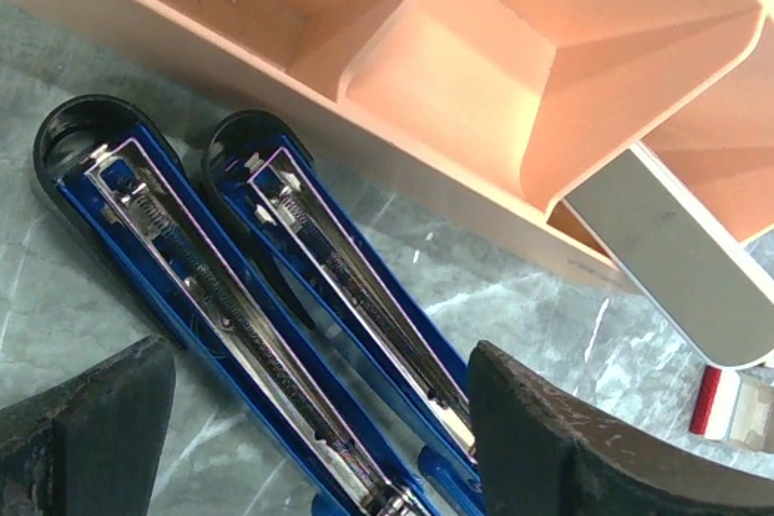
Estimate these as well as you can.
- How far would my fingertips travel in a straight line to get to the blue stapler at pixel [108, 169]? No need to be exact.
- It measures 6 cm.
